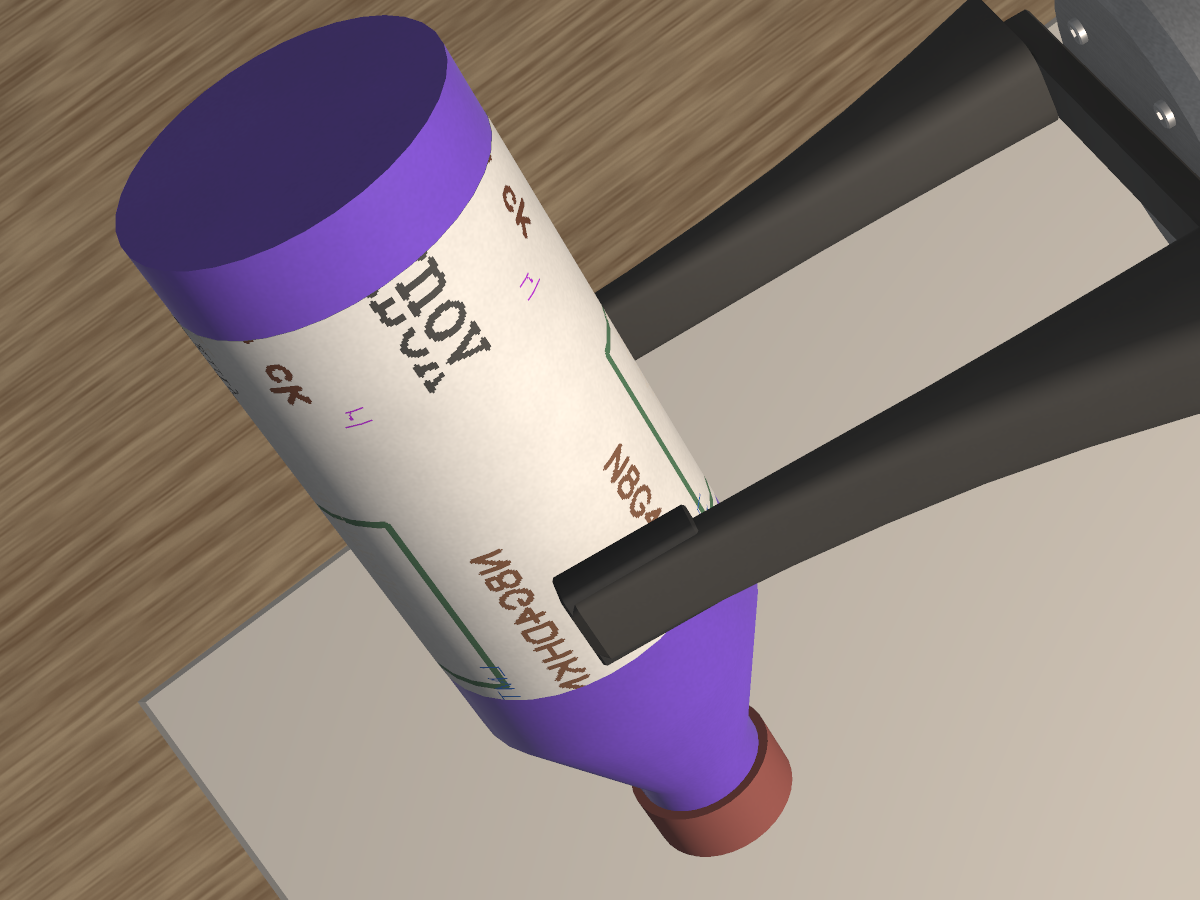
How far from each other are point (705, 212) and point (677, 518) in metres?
1.125

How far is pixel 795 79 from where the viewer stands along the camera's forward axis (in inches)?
59.69

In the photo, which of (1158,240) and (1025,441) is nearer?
(1025,441)

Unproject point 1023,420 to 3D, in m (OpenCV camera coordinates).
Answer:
(0.068, -0.005, 0.372)

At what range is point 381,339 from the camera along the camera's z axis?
1.163 ft

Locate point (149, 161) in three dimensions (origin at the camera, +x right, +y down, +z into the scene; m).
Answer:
(-0.074, -0.047, 0.379)

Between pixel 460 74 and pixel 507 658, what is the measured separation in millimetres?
103

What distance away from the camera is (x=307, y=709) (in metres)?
0.674

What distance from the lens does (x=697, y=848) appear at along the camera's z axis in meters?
0.462

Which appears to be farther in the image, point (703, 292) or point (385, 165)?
point (703, 292)

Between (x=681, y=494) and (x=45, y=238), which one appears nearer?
(x=681, y=494)

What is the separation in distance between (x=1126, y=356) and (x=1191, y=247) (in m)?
0.024

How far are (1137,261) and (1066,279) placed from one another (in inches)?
0.88

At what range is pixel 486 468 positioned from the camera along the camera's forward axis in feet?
1.225

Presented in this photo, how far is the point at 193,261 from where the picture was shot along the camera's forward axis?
0.349m

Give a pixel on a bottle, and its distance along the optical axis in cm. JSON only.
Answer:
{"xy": [451, 401], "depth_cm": 36.5}

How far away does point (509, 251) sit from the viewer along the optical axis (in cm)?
36.4

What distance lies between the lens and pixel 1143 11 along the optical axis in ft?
1.246
